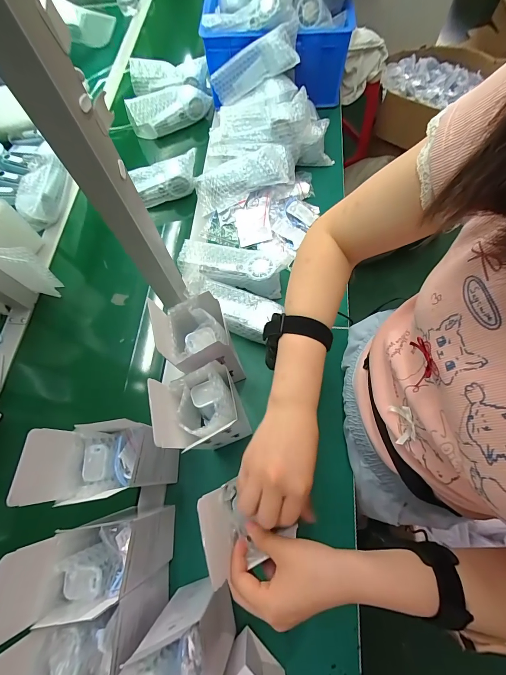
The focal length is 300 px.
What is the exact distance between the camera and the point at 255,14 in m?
0.637

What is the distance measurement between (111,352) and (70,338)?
5.90 inches

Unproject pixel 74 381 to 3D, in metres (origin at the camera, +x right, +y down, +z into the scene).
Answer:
(-0.509, 0.127, 0.868)

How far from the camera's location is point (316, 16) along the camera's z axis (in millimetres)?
656

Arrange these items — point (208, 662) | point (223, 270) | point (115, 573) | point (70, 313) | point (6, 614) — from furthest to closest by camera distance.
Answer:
point (70, 313) > point (223, 270) > point (208, 662) > point (115, 573) > point (6, 614)

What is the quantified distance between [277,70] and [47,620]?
952mm

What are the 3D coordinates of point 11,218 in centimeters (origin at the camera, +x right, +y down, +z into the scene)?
(-46.5, -22.8, 58.3)

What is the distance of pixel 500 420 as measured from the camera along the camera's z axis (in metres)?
0.193

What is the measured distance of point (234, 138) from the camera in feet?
2.192

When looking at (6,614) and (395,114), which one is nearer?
(6,614)

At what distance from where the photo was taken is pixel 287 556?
0.266 m

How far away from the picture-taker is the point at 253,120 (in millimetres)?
651

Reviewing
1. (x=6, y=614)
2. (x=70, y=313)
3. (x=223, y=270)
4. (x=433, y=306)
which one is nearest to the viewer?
(x=433, y=306)

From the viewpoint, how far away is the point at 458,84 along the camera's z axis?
51.16 inches

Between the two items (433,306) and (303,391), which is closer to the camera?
(433,306)

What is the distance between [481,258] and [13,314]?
76.5cm

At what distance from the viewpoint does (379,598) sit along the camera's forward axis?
25.9cm

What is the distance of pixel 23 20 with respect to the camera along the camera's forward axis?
19.4 centimetres

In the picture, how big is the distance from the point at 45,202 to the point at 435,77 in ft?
5.464

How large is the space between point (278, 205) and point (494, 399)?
22.54 inches

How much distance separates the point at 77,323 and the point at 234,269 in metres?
0.452

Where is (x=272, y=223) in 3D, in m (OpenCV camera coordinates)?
(0.042, -0.241, 0.643)

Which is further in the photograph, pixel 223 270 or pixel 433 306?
pixel 223 270
